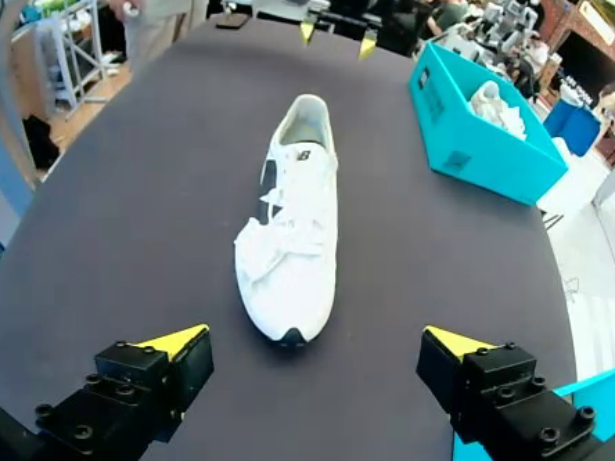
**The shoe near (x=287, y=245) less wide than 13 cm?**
yep

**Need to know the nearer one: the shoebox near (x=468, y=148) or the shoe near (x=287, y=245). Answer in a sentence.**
In the comparison between the shoebox near (x=468, y=148) and the shoe near (x=287, y=245), the closer to the camera is the shoe.

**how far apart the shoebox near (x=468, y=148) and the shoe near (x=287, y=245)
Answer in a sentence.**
The real-world distance between the shoebox near (x=468, y=148) and the shoe near (x=287, y=245) is approximately 38.2 cm.

